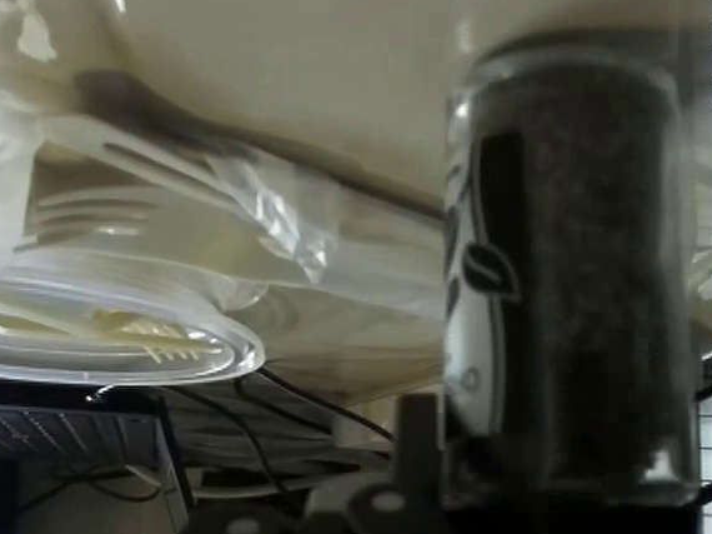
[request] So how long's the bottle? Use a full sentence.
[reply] A ruler laid along the bottle would read about 7.7 centimetres.
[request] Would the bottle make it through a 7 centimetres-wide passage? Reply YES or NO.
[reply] YES
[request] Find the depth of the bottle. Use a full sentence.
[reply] The bottle sits 14.3 centimetres from the camera.
